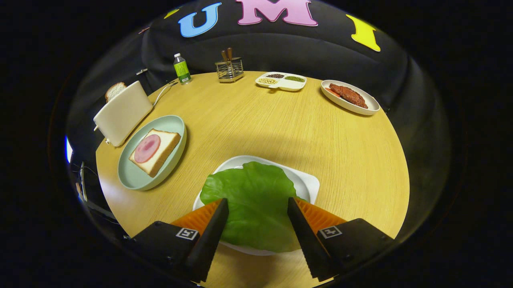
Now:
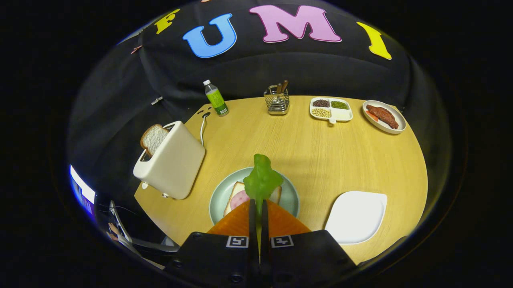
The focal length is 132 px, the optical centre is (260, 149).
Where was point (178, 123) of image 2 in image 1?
[137, 81]
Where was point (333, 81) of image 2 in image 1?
[300, 61]
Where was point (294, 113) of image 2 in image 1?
[243, 81]
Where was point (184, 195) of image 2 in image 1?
[119, 142]
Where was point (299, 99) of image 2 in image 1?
[257, 73]
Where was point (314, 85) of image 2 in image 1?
[282, 64]
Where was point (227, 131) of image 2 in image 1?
[178, 95]
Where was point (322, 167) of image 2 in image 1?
[231, 124]
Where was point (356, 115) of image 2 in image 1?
[313, 90]
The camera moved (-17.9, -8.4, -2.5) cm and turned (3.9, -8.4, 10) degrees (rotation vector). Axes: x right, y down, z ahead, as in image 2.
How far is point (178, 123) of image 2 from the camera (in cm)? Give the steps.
In image 1: (137, 81)
Lens distortion: too large to triangulate
Estimated depth: about 31.9 cm
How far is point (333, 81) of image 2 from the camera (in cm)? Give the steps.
In image 1: (300, 61)
Lens distortion: too large to triangulate
Estimated depth: about 47.4 cm
